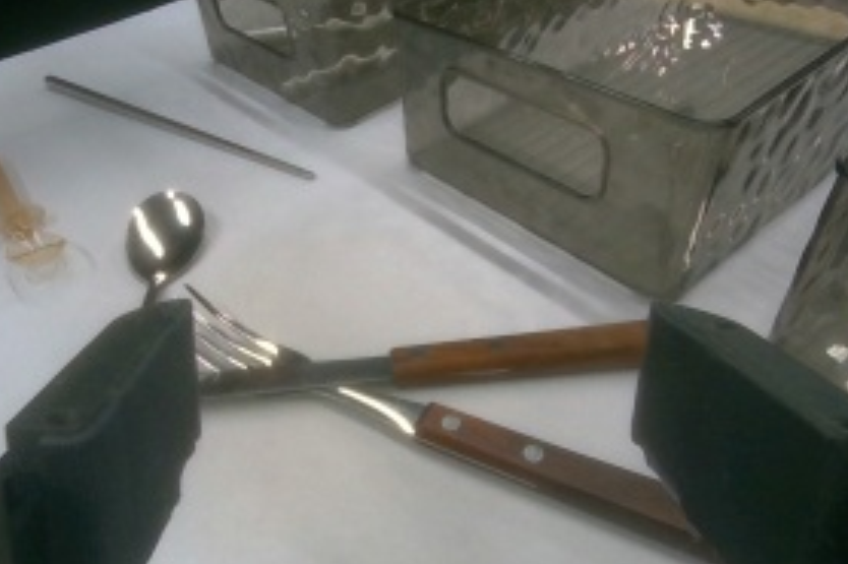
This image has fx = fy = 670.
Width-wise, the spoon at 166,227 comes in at 4.0 cm.
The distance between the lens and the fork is 19.2 cm.
